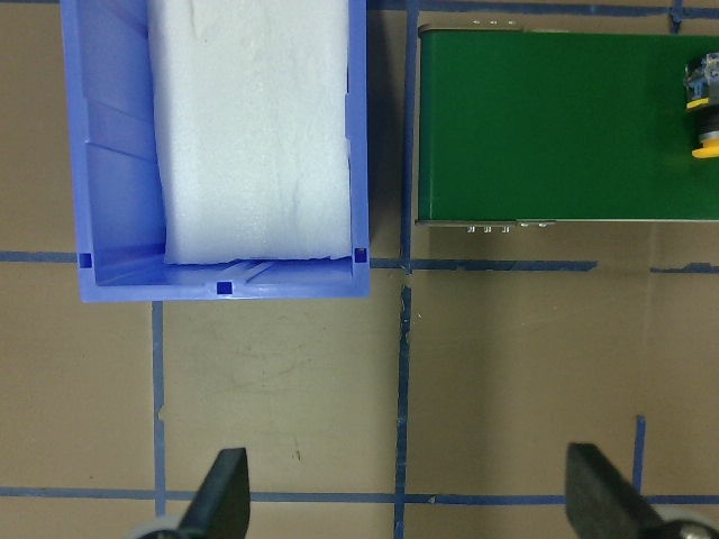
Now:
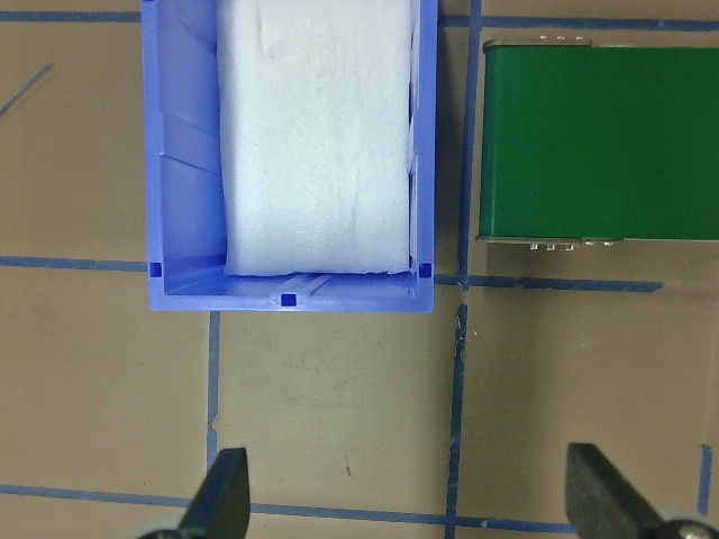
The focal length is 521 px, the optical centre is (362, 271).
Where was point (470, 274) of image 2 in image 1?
[412, 257]
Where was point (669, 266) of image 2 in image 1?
[602, 246]
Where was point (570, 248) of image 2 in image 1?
[506, 230]
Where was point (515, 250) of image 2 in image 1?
[455, 234]
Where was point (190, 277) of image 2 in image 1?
[125, 268]
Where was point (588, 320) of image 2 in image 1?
[527, 300]
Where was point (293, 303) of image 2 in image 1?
[229, 291]
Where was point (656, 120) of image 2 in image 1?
[585, 104]
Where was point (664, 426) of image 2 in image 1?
[600, 398]
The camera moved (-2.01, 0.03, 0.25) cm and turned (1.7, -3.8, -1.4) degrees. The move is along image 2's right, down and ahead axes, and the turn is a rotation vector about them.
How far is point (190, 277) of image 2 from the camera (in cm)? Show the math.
Match in image 1: (125, 268)
Lens distortion: small
With the camera's turn undone = (125, 268) rotated by (-1.7, 3.8, 1.4) degrees = (165, 278)
Shift in x = 165 - 190 = -25 px
Pixels from centre = 165 - 362 = -197 px
Depth = (focal length * move right - pixels from centre * move ahead) / shift = (521 * (-2.01) - (-197) * 0.25) / (-25) = (-1047.21 - (-49.25)) / (-25) = -997.96 / (-25) = 39.9 cm
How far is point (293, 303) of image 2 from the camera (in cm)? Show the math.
Match in image 1: (229, 291)
Lens distortion: small
With the camera's turn undone = (229, 291) rotated by (-1.7, 3.8, 1.4) degrees = (264, 303)
Shift in x = 264 - 293 = -29 px
Pixels from centre = 264 - 362 = -98 px
Depth = (focal length * move right - pixels from centre * move ahead) / shift = (521 * (-2.01) - (-98) * 0.25) / (-29) = (-1047.21 - (-24.5)) / (-29) = -1022.71 / (-29) = 35.3 cm
